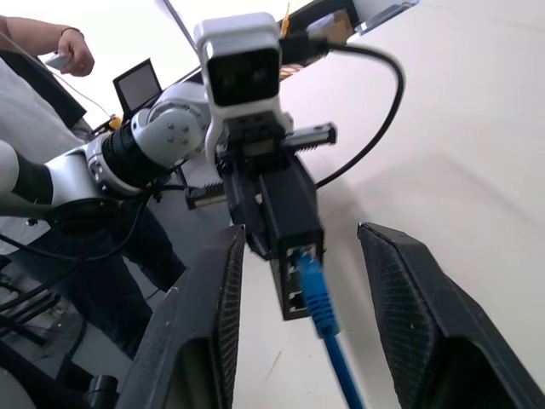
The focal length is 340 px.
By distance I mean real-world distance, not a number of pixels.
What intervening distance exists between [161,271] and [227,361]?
37.37 inches

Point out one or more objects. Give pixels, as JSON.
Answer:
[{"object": "person", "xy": [34, 123]}, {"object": "blue Ethernet cable", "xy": [318, 296]}]

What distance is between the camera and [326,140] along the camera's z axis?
0.674ft

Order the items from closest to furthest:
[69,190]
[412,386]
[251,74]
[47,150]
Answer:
[412,386] → [251,74] → [69,190] → [47,150]

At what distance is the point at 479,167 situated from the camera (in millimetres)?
259

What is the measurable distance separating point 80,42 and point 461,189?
35.11 inches

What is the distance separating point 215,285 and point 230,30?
5.24 inches

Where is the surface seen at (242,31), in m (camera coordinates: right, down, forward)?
(-0.012, -0.082, 0.158)

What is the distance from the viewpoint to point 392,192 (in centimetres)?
28.2

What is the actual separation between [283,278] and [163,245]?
854 mm

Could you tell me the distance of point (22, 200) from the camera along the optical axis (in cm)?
27.9

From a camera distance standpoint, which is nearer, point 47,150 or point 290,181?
point 290,181

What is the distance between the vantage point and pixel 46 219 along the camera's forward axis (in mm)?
306

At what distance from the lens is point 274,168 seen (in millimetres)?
192

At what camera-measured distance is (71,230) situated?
1.034 feet

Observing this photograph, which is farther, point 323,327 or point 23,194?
point 23,194

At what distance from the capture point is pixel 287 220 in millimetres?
144

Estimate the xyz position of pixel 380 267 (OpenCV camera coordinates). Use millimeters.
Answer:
(28, 16, 84)
